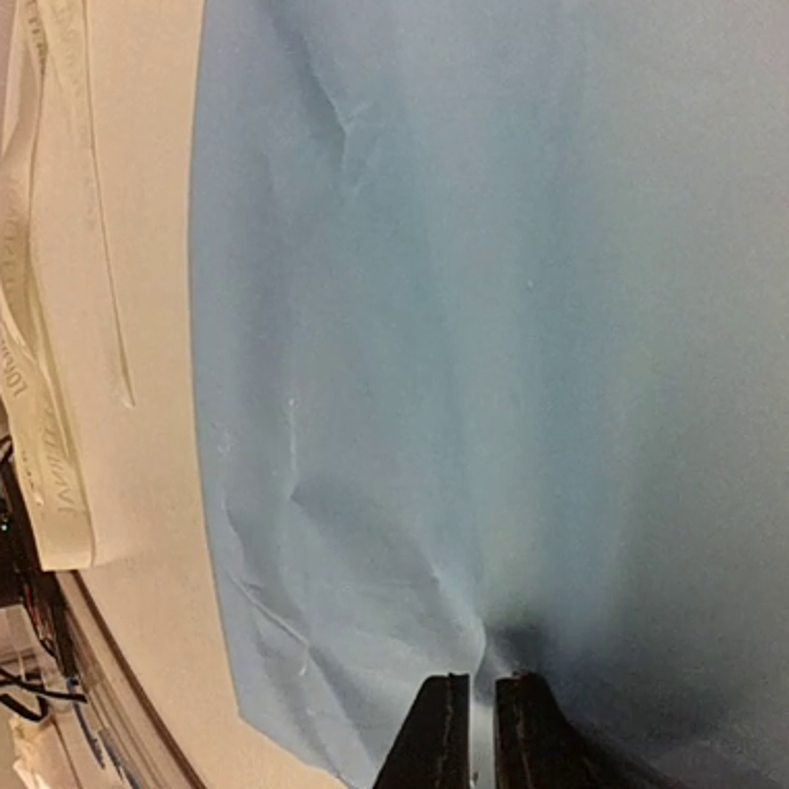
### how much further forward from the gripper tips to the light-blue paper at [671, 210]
About 6 millimeters

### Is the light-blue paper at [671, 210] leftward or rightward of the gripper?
Right

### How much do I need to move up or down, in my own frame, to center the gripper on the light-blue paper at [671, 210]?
69 millimeters up

